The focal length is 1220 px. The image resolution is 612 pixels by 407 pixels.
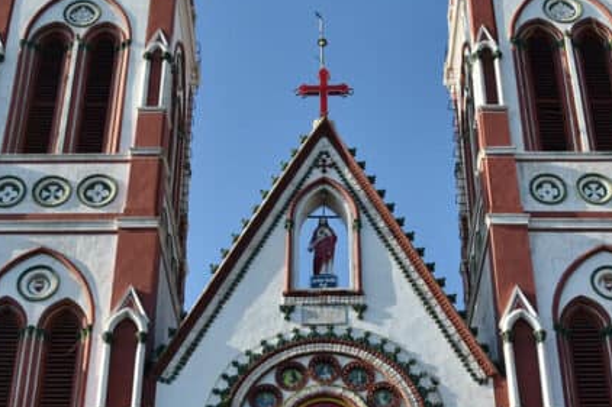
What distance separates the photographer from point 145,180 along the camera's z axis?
2580 cm

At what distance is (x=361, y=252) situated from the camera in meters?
25.0

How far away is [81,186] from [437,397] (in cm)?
895

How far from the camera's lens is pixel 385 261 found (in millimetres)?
24777

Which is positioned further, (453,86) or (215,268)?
(453,86)

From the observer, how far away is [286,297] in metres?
24.1

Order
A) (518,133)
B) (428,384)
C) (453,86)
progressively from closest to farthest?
(428,384) < (518,133) < (453,86)

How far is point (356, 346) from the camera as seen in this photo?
2327 cm

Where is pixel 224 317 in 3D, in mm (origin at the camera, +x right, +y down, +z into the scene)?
(-1609, 2248, 23807)

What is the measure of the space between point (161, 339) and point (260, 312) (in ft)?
8.73

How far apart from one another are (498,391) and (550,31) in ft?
33.5

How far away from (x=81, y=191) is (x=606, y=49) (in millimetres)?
12576

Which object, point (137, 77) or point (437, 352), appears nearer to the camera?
point (437, 352)

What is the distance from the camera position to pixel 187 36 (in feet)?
106

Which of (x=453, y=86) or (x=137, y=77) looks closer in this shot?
(x=137, y=77)

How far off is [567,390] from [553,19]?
10126mm

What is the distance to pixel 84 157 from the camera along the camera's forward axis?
2638 centimetres

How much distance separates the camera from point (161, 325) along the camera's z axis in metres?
25.9

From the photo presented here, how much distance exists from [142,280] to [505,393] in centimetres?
742

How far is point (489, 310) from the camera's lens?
83.2ft

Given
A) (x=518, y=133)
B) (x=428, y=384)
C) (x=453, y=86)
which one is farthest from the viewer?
(x=453, y=86)

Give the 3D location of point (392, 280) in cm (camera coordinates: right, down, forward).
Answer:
(173, 155, 2445)

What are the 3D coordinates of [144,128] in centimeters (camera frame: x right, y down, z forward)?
(-355, -164, 2692)
